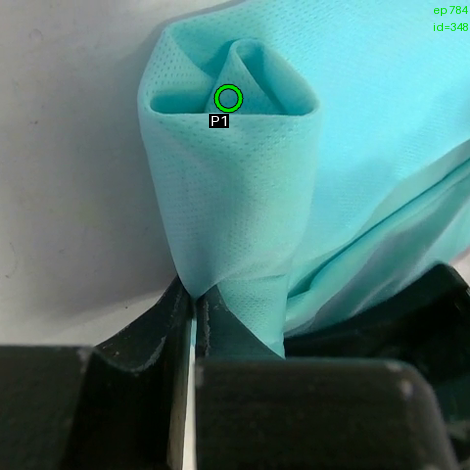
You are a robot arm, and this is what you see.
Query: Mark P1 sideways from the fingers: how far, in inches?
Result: 0.4 in right.
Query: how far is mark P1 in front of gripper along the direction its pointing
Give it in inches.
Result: 0.6 in.
